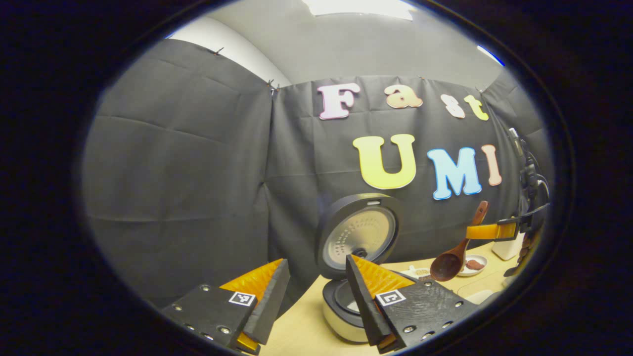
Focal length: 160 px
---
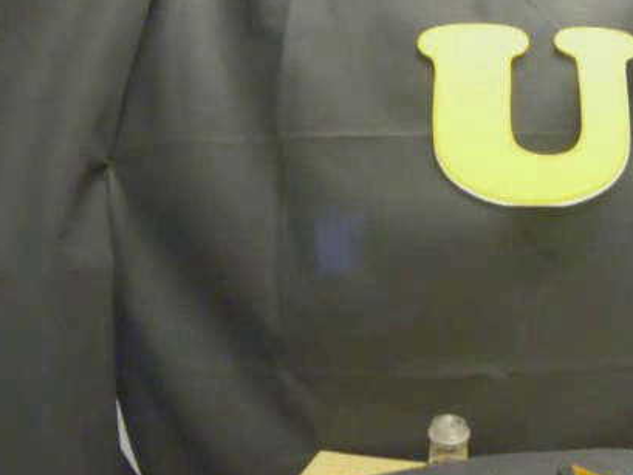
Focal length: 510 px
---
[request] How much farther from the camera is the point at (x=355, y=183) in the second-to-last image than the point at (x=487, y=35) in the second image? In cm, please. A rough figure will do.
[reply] 11 centimetres.
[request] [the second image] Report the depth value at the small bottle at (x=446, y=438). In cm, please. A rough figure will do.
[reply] 47 centimetres.
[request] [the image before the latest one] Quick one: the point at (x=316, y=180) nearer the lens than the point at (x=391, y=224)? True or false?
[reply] False.
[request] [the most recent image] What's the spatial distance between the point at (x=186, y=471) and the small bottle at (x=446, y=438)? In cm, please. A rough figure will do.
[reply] 61 centimetres.
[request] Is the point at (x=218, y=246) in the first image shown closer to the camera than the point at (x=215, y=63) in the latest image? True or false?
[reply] True.
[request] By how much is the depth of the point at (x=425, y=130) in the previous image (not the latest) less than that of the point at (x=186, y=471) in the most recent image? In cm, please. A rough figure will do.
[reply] 15 centimetres.
